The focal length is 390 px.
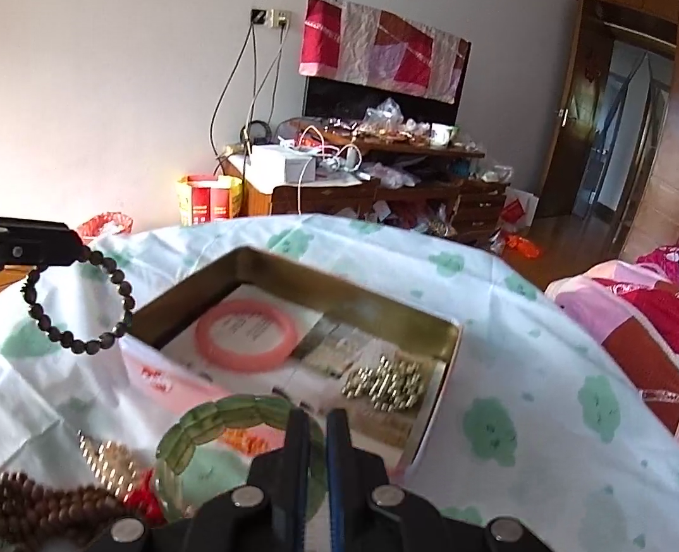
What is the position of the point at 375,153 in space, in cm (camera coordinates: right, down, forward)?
(15.4, -52.0, 158.1)

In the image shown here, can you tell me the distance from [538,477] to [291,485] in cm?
20.7

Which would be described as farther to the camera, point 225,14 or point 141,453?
point 225,14

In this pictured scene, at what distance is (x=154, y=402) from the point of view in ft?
0.712

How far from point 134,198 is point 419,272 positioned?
1372mm

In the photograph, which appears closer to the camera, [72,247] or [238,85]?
[72,247]

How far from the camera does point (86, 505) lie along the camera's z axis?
126 millimetres

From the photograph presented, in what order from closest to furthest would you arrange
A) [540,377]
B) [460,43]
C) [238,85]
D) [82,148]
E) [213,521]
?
[213,521] → [540,377] → [82,148] → [238,85] → [460,43]

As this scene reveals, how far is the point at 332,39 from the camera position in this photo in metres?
1.308

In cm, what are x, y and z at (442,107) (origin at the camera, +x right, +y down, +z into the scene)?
(52.7, -86.4, 179.9)

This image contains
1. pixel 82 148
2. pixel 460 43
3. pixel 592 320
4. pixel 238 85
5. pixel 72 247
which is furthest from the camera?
pixel 460 43

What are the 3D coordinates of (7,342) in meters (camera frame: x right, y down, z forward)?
(-0.248, 0.042, 0.209)

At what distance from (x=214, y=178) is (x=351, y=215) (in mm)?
558

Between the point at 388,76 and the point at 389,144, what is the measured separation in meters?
0.405

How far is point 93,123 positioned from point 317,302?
4.461 feet

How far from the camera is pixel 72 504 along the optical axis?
4.87 inches

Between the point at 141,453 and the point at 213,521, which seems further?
the point at 141,453

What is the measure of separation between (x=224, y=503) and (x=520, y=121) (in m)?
2.861

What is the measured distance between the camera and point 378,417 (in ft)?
0.780

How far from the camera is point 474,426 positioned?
0.796 feet

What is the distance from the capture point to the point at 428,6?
158.1 cm

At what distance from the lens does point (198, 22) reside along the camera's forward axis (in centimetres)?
117.3

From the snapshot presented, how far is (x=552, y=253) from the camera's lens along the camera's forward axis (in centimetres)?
238.3
